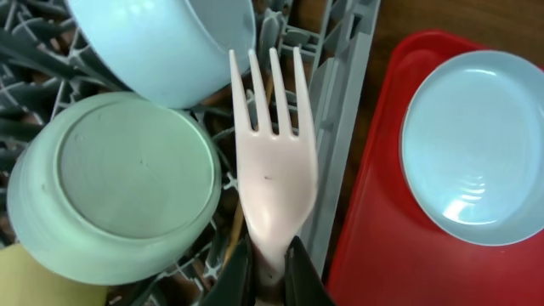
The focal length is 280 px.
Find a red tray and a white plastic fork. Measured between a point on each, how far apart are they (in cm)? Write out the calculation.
Red tray: pixel (403, 264), depth: about 26.8 cm
White plastic fork: pixel (276, 157), depth: about 9.0 cm
Offset in the image plane: about 16.6 cm
Depth offset = 26.8 - 9.0 = 17.8 cm
Distance = sqrt(offset in the image plane^2 + depth offset^2) = sqrt(16.6^2 + 17.8^2) = 24.3 cm
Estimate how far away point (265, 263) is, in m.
0.085
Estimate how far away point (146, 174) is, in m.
0.149
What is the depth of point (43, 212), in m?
0.123
